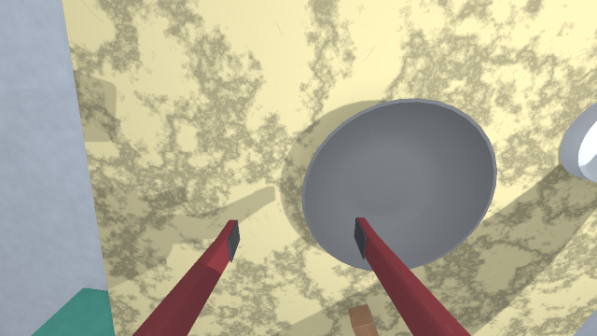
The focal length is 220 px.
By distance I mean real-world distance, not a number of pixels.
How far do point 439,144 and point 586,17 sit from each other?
0.16 metres

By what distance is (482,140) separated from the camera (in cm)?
19.7

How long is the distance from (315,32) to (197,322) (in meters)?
0.42

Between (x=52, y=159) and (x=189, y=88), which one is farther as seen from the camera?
(x=52, y=159)

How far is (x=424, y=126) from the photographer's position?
0.705ft

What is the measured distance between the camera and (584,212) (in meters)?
0.27

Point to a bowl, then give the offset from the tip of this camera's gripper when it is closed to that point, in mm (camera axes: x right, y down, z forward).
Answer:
(400, 181), offset (116, -24, 106)

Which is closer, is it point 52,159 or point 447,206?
point 447,206

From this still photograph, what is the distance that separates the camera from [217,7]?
198 mm

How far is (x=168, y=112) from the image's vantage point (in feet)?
0.75

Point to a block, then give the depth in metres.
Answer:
(362,321), 0.299 metres

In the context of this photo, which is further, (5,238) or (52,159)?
(5,238)

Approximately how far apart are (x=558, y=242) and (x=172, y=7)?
1.664ft

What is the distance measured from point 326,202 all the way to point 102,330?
1.49 metres

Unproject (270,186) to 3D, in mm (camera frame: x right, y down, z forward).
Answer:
(-32, 21, 257)

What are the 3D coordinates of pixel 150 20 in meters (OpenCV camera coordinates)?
(-0.134, -0.134, 0.201)

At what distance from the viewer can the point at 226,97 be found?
22.4 cm

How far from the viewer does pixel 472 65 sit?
0.21m

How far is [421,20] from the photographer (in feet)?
0.65
